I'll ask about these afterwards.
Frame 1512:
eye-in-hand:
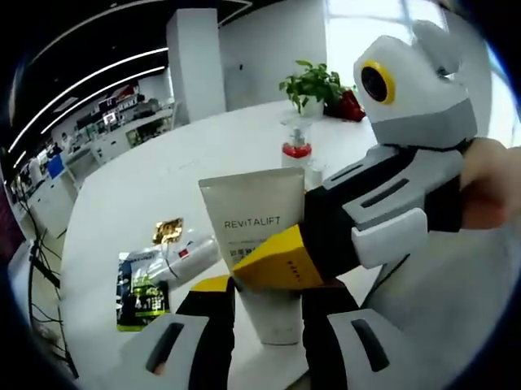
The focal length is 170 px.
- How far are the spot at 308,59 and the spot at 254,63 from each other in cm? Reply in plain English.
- Roughly 107.8 cm.
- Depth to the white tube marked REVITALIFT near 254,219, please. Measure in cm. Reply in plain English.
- 8.1 cm from the camera.
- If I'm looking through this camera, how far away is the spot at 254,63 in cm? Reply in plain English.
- Roughly 246.8 cm from the viewpoint.
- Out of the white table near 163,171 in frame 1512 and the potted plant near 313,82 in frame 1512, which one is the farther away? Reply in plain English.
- It's the potted plant.
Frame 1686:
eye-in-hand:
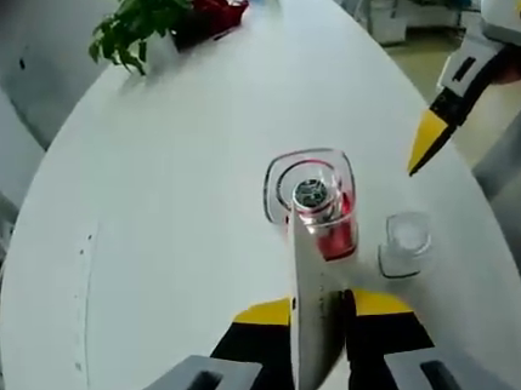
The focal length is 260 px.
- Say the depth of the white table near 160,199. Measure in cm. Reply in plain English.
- That's 37.9 cm.
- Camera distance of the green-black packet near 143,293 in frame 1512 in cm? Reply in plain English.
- About 19.1 cm from the camera.
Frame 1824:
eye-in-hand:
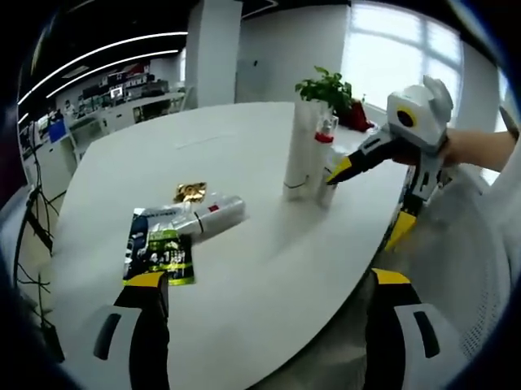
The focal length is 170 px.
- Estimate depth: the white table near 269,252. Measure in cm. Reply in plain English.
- It's 24.6 cm away.
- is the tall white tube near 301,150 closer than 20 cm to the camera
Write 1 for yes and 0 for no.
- 0
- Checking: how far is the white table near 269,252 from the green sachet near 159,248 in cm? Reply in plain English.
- I'd say 17.0 cm.
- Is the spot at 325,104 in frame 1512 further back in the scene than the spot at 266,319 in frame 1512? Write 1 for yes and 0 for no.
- 1
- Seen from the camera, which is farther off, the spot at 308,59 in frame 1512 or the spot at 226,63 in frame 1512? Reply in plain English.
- Probably the spot at 226,63 in frame 1512.
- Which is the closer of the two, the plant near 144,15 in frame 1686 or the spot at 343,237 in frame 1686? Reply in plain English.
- The spot at 343,237 in frame 1686 is closest.
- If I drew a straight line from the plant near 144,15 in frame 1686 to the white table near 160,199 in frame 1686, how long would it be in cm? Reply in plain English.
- Straight line: 55.0 cm.
